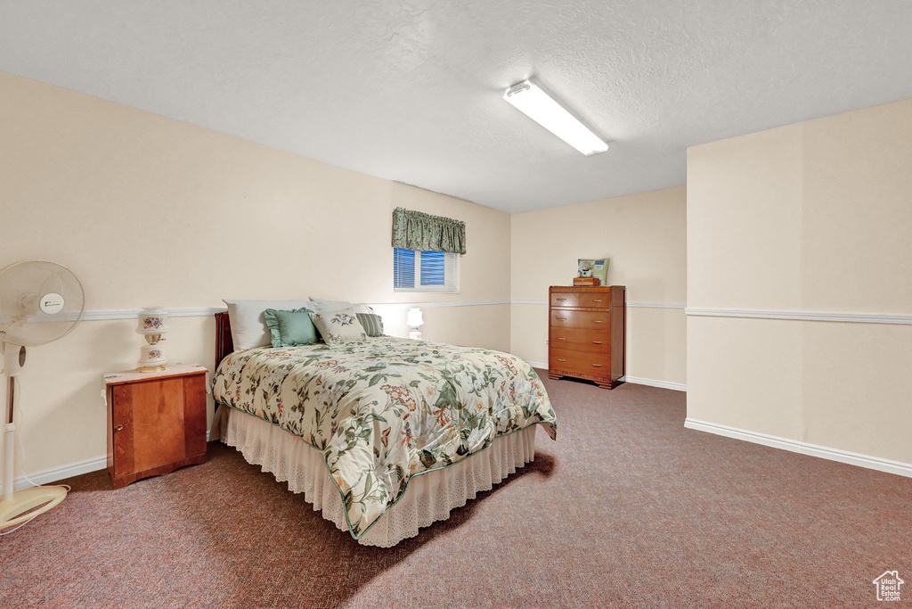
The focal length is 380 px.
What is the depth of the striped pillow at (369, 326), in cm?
348.6
